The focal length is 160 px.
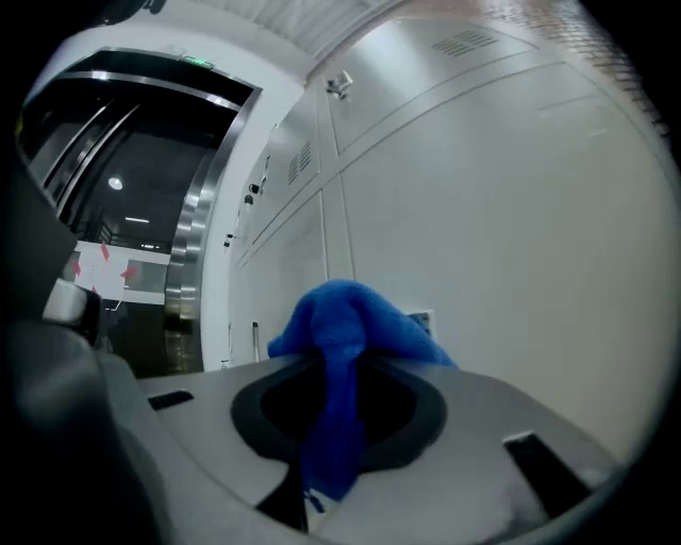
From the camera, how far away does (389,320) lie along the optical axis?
8.9 centimetres

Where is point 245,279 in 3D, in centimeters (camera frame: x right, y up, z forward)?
(-24.2, -2.4, 37.0)

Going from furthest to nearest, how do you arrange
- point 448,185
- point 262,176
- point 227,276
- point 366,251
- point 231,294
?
1. point 227,276
2. point 231,294
3. point 262,176
4. point 366,251
5. point 448,185

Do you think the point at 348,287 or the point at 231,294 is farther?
the point at 231,294

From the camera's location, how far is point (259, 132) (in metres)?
0.89

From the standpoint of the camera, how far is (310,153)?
0.21 meters

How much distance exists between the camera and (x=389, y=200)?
0.11 meters

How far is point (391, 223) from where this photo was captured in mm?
111

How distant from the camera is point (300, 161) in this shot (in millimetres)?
234

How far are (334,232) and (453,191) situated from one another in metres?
0.10

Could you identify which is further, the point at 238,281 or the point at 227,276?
the point at 227,276

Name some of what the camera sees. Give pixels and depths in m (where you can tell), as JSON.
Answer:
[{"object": "blue cloth", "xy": [346, 330], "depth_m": 0.091}, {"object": "grey door", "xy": [512, 212]}]

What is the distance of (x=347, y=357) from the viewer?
0.09 m

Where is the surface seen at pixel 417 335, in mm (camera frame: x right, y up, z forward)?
(44, -38, 84)

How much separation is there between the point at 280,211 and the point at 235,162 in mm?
849

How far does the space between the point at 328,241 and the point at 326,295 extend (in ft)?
0.24

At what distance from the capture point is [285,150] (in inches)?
11.89
